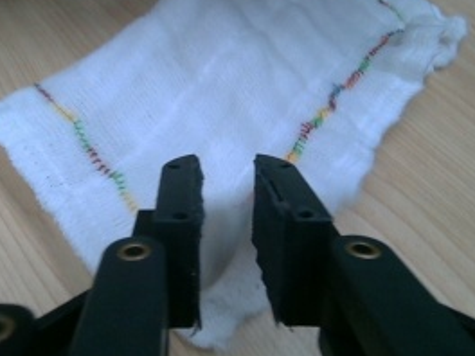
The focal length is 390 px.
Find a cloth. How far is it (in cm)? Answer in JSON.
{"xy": [274, 62], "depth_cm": 20.2}
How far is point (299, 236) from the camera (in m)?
0.075
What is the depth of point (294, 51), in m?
0.214
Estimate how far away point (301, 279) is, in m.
0.076
